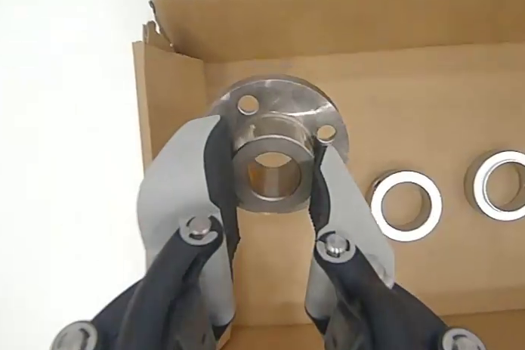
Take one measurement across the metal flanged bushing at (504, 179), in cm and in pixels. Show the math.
Real size ~ 5.0 cm
Edges: (504, 150), (504, 221)
Size in the image = 221 - 150 = 71 px
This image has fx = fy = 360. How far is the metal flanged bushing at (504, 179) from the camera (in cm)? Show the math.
Depth = focal length * real size / size in the image = 360 * 5.0 / 71 = 25.4 cm
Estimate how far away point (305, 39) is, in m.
0.242
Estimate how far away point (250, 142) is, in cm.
12.2
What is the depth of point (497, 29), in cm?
23.8
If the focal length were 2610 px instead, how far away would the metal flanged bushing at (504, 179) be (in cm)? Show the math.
Depth = focal length * real size / size in the image = 2610 * 5.0 / 71 = 183.8 cm
